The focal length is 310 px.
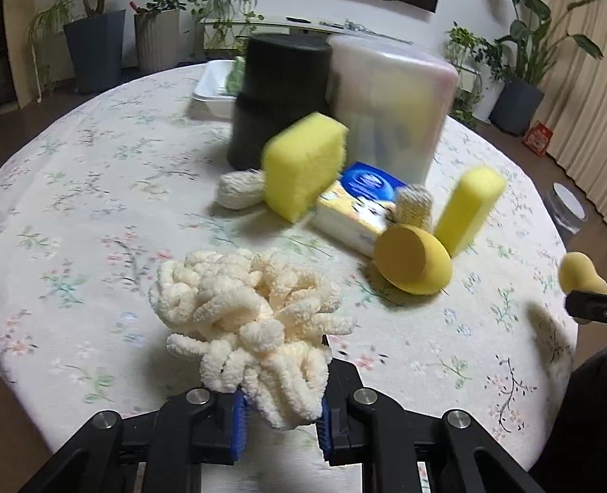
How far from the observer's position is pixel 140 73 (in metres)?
1.53

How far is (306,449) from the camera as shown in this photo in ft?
0.39

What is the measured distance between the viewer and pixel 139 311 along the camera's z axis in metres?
0.15

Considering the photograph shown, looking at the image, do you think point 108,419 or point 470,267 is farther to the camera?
point 470,267

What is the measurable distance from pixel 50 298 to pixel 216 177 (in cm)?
15.9

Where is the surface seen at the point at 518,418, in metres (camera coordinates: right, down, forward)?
(0.139, 0.105, 0.137)

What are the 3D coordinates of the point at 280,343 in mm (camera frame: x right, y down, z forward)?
(-6, 28, 85)

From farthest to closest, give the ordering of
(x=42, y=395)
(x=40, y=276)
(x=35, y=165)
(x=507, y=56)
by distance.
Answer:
(x=507, y=56)
(x=35, y=165)
(x=40, y=276)
(x=42, y=395)

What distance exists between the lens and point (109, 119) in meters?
0.30

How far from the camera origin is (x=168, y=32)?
1358 millimetres

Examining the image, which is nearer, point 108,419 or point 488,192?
point 108,419

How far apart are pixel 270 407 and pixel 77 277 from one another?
6.14 inches

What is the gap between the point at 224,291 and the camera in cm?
8.8

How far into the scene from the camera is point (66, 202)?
0.20 m

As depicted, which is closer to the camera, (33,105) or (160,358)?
(160,358)

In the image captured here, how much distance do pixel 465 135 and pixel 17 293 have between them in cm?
59.5

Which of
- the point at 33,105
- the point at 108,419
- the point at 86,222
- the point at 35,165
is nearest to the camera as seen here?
the point at 108,419

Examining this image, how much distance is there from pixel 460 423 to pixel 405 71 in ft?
0.74

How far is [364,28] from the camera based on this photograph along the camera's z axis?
178.9 centimetres

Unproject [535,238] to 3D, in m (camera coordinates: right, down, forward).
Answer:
(0.267, -0.012, 0.281)

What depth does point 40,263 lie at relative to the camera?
0.15m

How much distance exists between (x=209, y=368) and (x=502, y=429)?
17.3 centimetres

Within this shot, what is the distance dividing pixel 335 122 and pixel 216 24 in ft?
5.82
